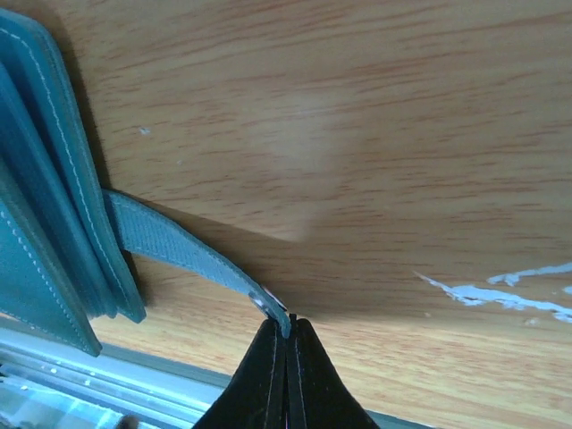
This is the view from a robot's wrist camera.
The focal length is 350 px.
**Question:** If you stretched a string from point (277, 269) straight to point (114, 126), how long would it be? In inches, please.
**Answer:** Around 2.0 inches.

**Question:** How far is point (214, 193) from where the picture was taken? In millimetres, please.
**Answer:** Around 80 millimetres.

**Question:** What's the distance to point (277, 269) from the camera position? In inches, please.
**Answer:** Around 3.6 inches.

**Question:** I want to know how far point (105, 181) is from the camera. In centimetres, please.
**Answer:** Around 9.1 centimetres.

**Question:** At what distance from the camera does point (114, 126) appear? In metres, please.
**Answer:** Around 0.077 metres.

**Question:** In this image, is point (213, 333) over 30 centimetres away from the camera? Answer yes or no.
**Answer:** No.

